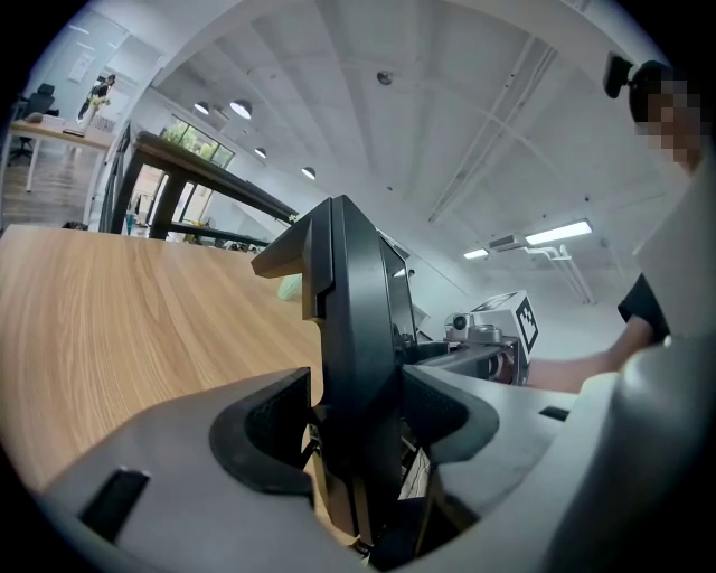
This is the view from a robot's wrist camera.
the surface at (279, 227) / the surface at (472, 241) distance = 6.2 m
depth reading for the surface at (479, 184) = 2.5 m
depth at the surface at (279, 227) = 5.4 m
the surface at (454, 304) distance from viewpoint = 5.1 m
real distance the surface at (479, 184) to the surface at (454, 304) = 3.8 m
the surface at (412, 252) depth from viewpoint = 5.4 m
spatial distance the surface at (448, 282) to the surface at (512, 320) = 5.8 m
